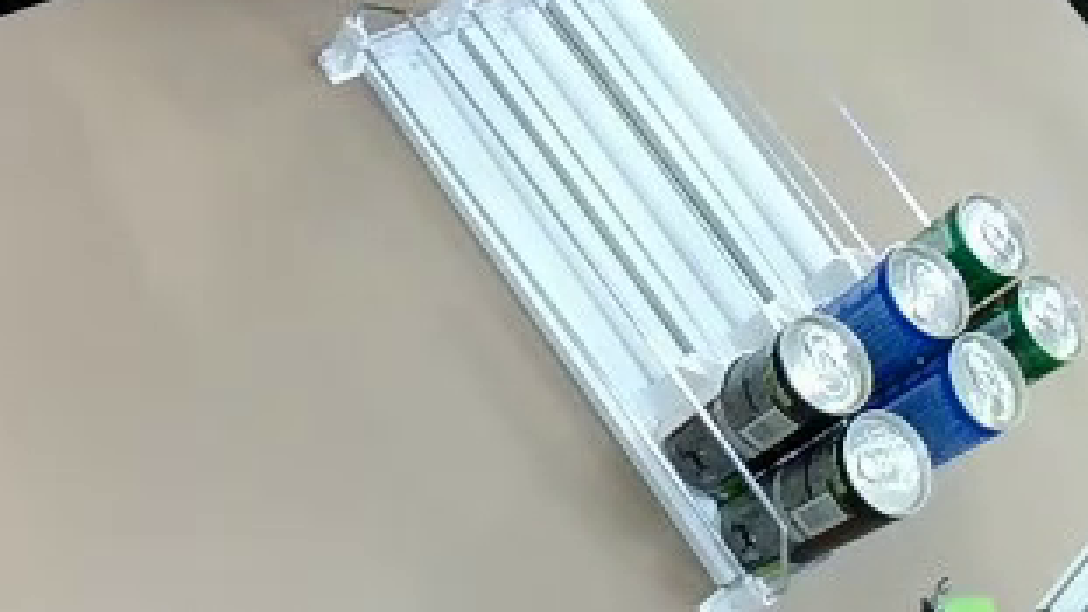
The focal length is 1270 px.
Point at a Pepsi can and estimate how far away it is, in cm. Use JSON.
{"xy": [907, 309], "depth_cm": 58.8}
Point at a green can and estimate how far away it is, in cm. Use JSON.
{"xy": [1040, 319], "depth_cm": 62.2}
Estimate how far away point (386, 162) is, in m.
0.681
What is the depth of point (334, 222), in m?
0.654
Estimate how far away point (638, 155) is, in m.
0.748
